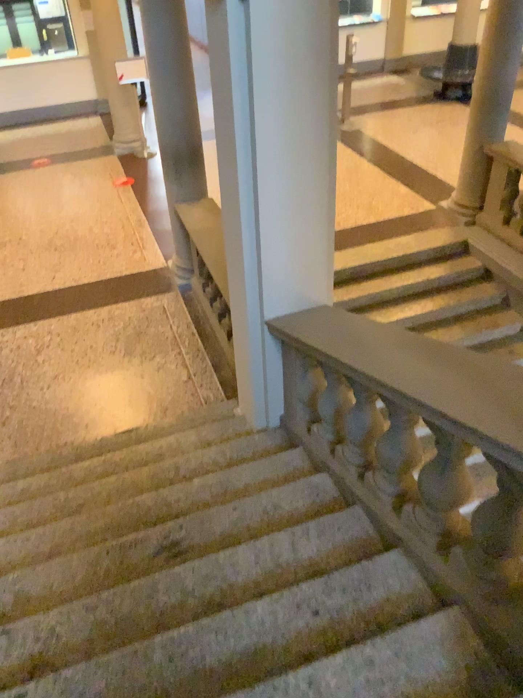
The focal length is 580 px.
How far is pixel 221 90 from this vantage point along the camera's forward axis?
2436 millimetres

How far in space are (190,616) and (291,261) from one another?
65.5 inches

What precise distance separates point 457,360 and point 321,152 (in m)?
1.19

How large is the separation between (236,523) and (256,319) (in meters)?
1.04

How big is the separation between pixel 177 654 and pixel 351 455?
3.81 ft

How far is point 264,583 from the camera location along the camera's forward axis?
226 centimetres

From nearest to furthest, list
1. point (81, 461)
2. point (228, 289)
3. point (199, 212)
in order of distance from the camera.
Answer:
point (228, 289) < point (81, 461) < point (199, 212)

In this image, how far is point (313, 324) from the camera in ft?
8.88

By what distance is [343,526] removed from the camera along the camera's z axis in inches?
98.3

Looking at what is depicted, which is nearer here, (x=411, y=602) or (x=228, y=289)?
(x=411, y=602)

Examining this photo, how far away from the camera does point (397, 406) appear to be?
72.9 inches

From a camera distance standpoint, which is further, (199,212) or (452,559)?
(199,212)

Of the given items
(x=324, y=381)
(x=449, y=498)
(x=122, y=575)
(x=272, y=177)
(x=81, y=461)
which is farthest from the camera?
(x=81, y=461)

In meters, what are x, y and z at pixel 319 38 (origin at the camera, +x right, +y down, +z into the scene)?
(0.24, -1.23, 2.34)

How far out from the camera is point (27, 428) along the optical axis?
432 centimetres

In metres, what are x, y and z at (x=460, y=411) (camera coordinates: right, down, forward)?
(0.54, 0.19, 1.57)

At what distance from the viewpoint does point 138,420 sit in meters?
4.31

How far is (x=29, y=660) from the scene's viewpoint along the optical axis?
205 centimetres

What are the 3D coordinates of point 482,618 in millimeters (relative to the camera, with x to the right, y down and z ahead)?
(668, 834, 1738)

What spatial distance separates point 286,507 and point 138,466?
1.15 meters

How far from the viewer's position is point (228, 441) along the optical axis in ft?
12.0

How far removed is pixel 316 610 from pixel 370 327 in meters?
1.18

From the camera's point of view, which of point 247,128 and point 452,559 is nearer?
point 452,559
